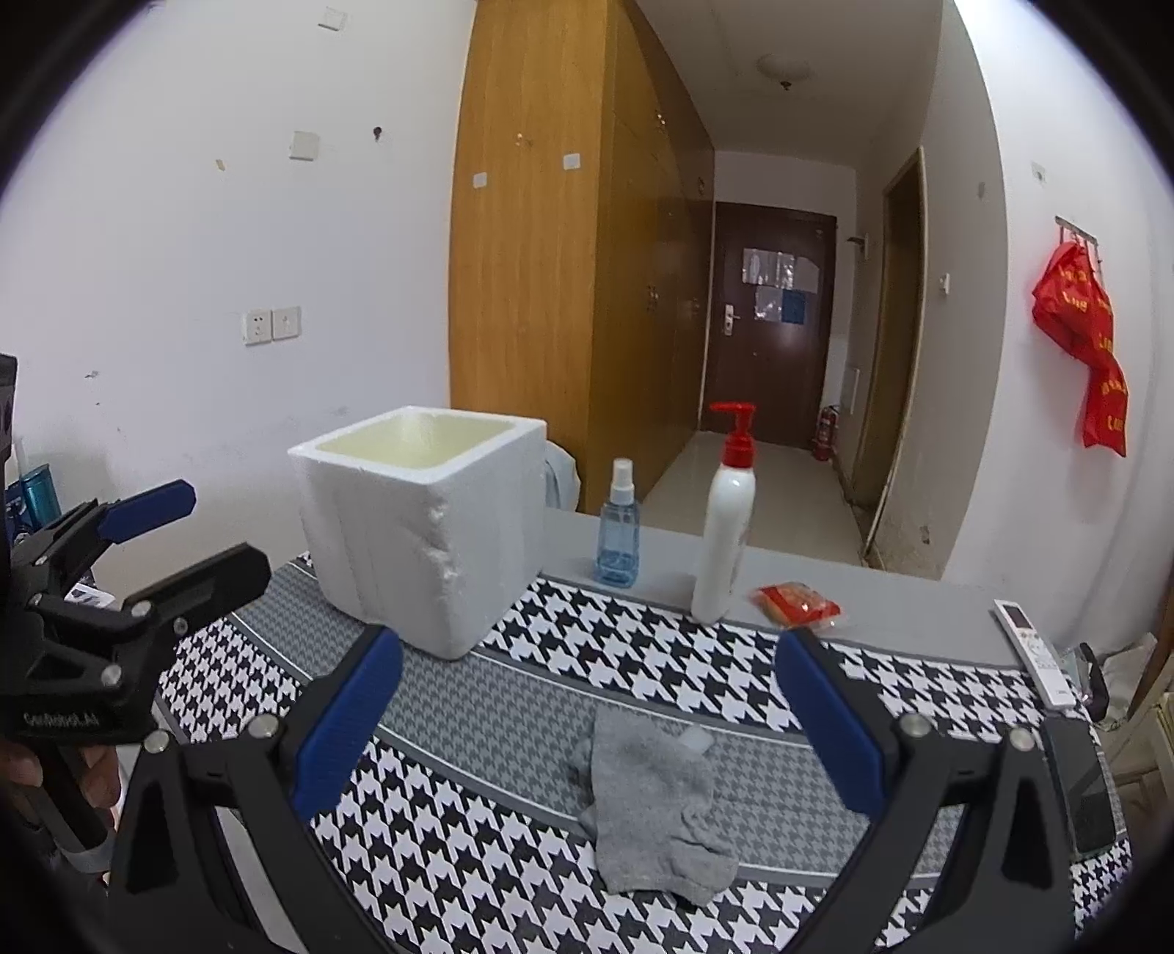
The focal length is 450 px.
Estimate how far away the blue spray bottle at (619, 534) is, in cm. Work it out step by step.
True size: about 13.2 cm
Edges: (615, 586), (625, 458)
Size in the image = sqrt((625 - 615)^2 + (586 - 458)^2) = 128 px
Depth = focal length * true size / size in the image = 450 * 13.2 / 128 = 46.4 cm
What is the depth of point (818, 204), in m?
2.73
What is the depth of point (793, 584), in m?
0.42
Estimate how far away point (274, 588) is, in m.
0.40
